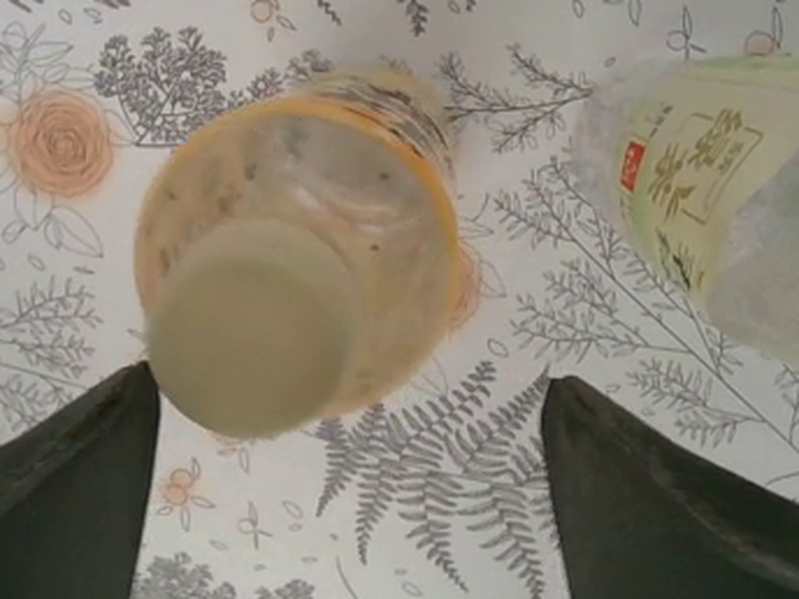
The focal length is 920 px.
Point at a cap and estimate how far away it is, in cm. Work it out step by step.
Pixel: (254, 319)
Endpoints: (160, 293), (350, 364)
Apparent size = √((350 − 160)² + (364 − 293)²) = 203 px
Physical size ≈ 3.1 cm
Distance from the camera = focal length × physical size ÷ apparent size = 920 × 3.1 ÷ 203 = 14.0 cm
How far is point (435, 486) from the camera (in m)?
0.364
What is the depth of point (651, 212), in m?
0.208
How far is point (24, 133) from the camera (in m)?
0.342
